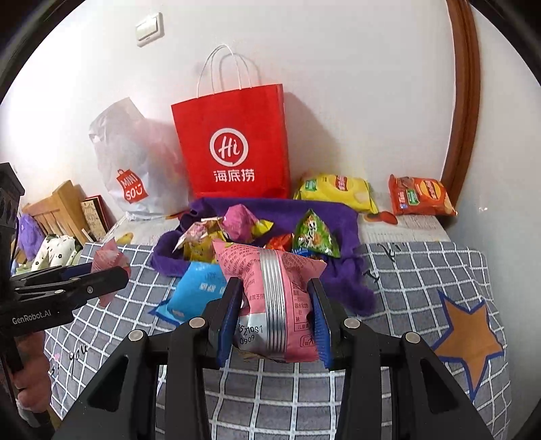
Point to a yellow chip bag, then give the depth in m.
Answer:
(338, 190), 0.448 m

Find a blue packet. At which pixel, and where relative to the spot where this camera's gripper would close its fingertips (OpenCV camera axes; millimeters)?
(196, 291), offset (-100, 40, 112)

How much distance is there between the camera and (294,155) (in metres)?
0.50

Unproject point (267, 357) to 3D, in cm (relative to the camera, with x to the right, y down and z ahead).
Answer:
(-0.4, 6.2, 8.9)

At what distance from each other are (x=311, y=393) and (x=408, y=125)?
57.6 centimetres

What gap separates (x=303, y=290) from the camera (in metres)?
0.10

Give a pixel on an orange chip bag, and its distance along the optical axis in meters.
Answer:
(419, 196), 0.416 meters

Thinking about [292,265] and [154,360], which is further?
[292,265]

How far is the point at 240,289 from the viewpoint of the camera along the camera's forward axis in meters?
0.10

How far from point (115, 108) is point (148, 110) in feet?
0.49

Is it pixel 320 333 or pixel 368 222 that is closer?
pixel 320 333

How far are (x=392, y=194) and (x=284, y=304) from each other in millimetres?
479

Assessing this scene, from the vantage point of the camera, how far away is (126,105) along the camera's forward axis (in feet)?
1.04

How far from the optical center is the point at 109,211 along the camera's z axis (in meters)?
0.70

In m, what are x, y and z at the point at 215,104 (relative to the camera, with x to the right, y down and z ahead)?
(-0.113, -0.241, 0.337)

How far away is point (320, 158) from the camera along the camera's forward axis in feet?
1.62

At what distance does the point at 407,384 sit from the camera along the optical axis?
0.141 ft

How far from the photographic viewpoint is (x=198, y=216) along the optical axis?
42.3 cm

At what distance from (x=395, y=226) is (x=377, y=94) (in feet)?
1.01

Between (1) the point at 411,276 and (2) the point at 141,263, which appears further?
(2) the point at 141,263
